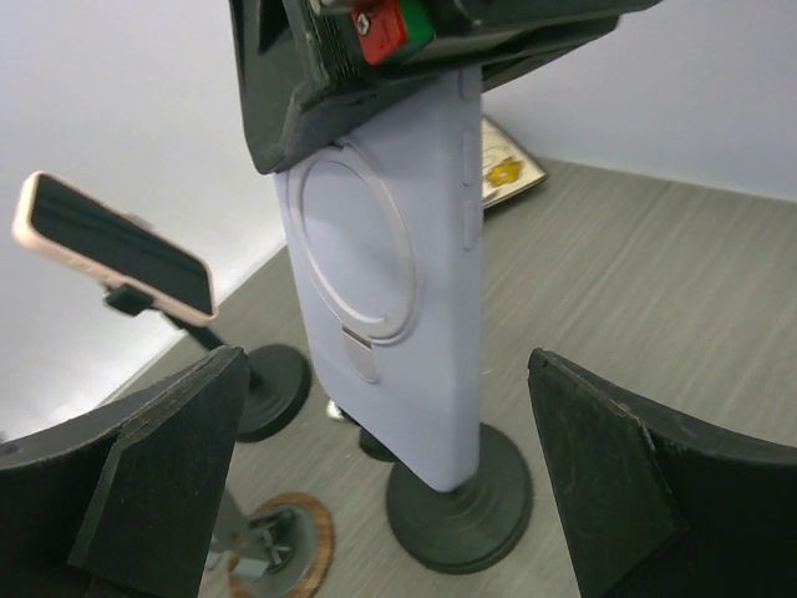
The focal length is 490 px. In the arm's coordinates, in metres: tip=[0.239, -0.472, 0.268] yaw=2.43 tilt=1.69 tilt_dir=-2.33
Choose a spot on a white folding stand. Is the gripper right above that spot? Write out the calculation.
White folding stand: pixel (380, 208)
Going straight down, the gripper lands at: (388, 361)
Gap right in the picture ≈ 0.019 m
Gap up in the picture ≈ -0.004 m
Picture right, in the arm's axes = (cos(yaw), sin(yaw)) = (cos(2.43), sin(2.43)) = (-0.757, 0.653)
Picture up, in the arm's axes = (-sin(yaw), cos(yaw)) = (-0.653, -0.757)
Move = gap right × picture right + gap up × picture up = 0.019 × (-0.757, 0.653) + (-0.004) × (-0.653, -0.757) = (-0.012, 0.015) m
New position = tip + move = (0.239, -0.472) + (-0.012, 0.015) = (0.227, -0.457) m
Length of the move = √((-0.012)² + 0.015²) = 0.019 m
Lined up (within 0.02 m)? 0.019 < 0.02, so yes
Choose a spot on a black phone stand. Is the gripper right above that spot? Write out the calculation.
Black phone stand: pixel (280, 374)
Going straight down, the gripper lands at: (388, 361)
Gap right in the picture ≈ -0.204 m
Gap up in the picture ≈ 0.216 m (as if seen from straight overhead; perspective puts the point's pixel below the landing spot)
Picture right, in the arm's axes = (cos(yaw), sin(yaw)) = (cos(2.43), sin(2.43)) = (-0.757, 0.653)
Picture up, in the arm's axes = (-sin(yaw), cos(yaw)) = (-0.653, -0.757)
Move = gap right × picture right + gap up × picture up = -0.204 × (-0.757, 0.653) + 0.216 × (-0.653, -0.757) = (0.013, -0.297) m
New position = tip + move = (0.239, -0.472) + (0.013, -0.297) = (0.252, -0.769) m
Length of the move = √(0.013² + (-0.297)²) = 0.297 m
Lined up (within 0.02 m)? 0.297 ≥ 0.02, so no
